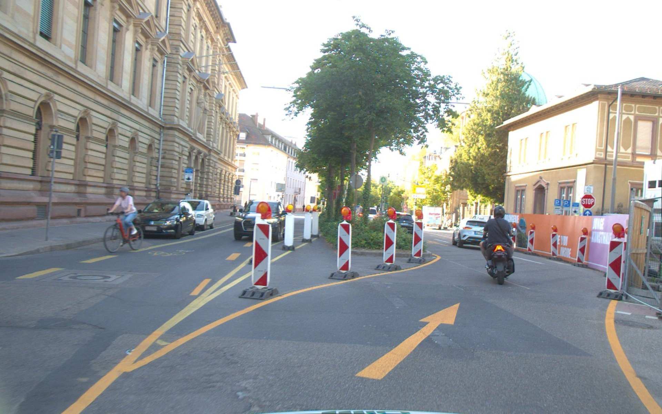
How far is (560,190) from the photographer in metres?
42.6

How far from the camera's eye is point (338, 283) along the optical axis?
450 inches

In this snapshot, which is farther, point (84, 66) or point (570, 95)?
point (570, 95)

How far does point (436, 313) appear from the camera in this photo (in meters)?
8.32

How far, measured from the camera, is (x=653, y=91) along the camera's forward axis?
36.9m

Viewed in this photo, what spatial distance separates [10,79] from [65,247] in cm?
552

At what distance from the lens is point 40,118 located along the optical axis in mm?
19950

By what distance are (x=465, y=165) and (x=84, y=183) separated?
130 feet

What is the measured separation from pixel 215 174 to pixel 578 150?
3127 centimetres

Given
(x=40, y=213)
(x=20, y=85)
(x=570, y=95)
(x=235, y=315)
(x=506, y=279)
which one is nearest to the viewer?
(x=235, y=315)

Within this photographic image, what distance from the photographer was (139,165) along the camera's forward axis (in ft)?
103

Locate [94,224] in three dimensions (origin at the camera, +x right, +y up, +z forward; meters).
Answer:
(-10.26, -0.84, 23.59)

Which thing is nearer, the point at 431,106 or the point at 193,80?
the point at 431,106

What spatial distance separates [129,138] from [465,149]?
3683 centimetres

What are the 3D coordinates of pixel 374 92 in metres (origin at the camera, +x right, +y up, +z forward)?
(1.30, 3.60, 19.02)

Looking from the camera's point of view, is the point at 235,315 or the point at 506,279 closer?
the point at 235,315

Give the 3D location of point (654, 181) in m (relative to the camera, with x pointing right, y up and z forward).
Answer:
(19.84, 1.33, 34.74)

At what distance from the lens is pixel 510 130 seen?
53.6m

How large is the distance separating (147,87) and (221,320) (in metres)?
27.8

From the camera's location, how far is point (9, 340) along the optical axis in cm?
570

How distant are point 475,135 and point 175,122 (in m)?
31.9

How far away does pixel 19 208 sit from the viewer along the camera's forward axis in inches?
706

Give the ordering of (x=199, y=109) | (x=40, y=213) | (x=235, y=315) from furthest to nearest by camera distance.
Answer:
1. (x=199, y=109)
2. (x=40, y=213)
3. (x=235, y=315)
